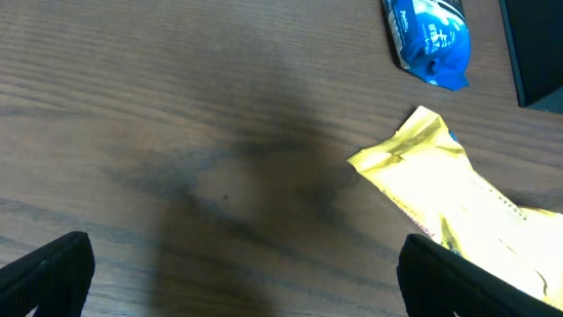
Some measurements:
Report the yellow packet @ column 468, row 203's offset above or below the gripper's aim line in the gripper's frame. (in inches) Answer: You'd move 1.4 in down.
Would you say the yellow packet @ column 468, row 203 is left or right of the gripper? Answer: My answer: right.
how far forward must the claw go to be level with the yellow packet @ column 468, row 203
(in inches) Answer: Looks like 2.7 in.
